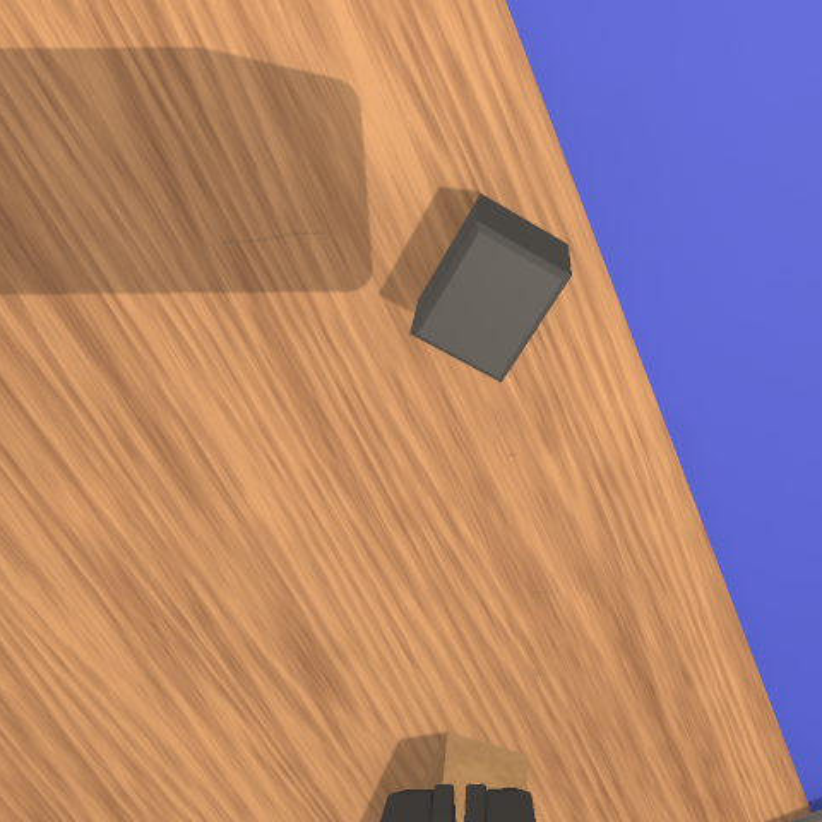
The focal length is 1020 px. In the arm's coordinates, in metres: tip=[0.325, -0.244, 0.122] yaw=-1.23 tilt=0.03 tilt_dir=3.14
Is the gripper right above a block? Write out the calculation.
Block: pixel (492, 288)
Spot straight below the gripper: (497, 298)
Error right in the picture ≈ -0.001 m
Error up in the picture ≈ 0.003 m
Picture right, in the arm's axes = (cos(yaw), sin(yaw)) = (cos(-1.23), sin(-1.23)) = (0.334, -0.942)
Picture up, in the arm's axes = (-sin(yaw), cos(yaw)) = (0.942, 0.334)
Move = error right · picture right + error up · picture up = -0.001 · (0.334, -0.942) + 0.003 · (0.942, 0.334) = (0.002, 0.002) m
Target = tip + move = (0.325, -0.244) + (0.002, 0.002) = (0.327, -0.242) m
Distance to move = √(0.002² + 0.002²) = 0.003 m
Lined up (within 0.02 m)? 0.003 < 0.02, so yes
